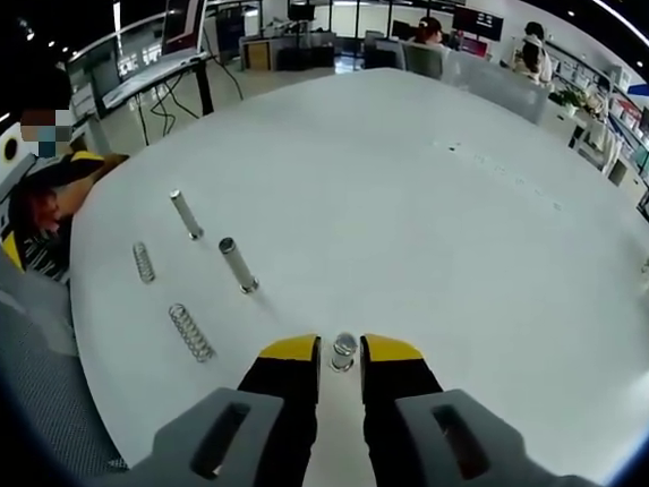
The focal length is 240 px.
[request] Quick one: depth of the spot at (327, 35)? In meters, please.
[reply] 3.410 meters
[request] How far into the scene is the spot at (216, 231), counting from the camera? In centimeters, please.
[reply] 23.5 centimeters
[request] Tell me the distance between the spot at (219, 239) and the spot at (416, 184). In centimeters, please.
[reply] 23.8 centimeters
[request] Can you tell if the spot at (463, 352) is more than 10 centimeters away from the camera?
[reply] yes
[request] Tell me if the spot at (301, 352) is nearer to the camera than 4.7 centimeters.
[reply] no
